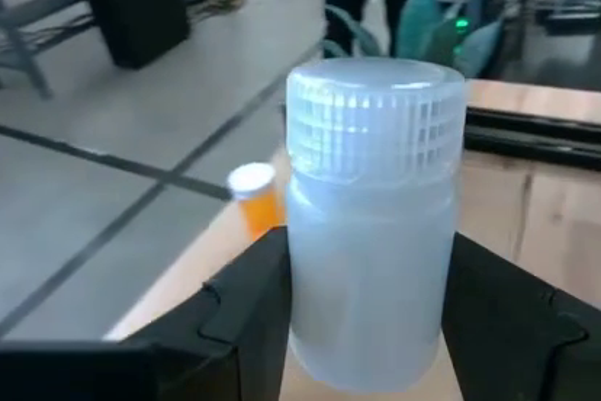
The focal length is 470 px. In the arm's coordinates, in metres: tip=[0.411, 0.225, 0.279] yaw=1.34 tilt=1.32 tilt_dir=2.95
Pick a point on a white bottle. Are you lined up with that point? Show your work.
White bottle: at (372, 217)
Where the gripper would land if lowered vertically: (371, 251)
Gap right in the picture ≈ 0.001 m
Gap up in the picture ≈ -0.015 m, after correcting for the viewing angle (in raw pixels, the point is above the landing spot)
Picture right, in the arm's axes = (cos(yaw), sin(yaw)) = (cos(1.34), sin(1.34)) = (0.229, 0.973)
Picture up, in the arm's axes = (-sin(yaw), cos(yaw)) = (-0.973, 0.229)
Move = gap right × picture right + gap up × picture up = 0.001 × (0.229, 0.973) + (-0.015) × (-0.973, 0.229) = (0.015, -0.002) m
New position = tip + move = (0.411, 0.225) + (0.015, -0.002) = (0.426, 0.223) m
Length of the move = √(0.015² + (-0.002)²) = 0.015 m
Lined up (within 0.02 m)? 0.015 < 0.02, so yes
